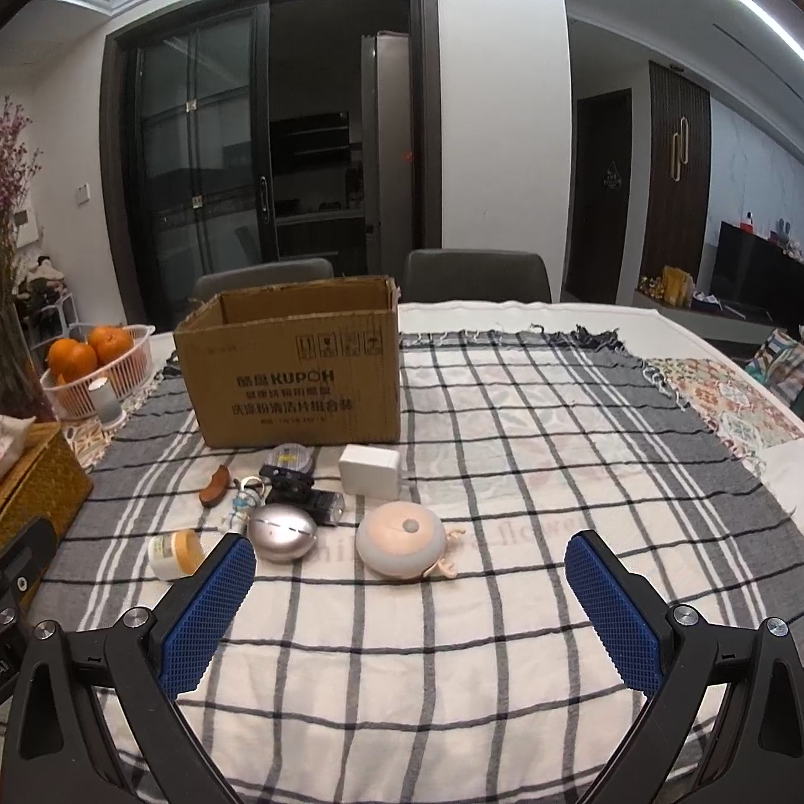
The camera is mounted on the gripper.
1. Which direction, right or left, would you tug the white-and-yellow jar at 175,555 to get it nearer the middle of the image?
Right
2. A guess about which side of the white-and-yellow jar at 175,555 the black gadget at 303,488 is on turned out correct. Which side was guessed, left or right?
Right
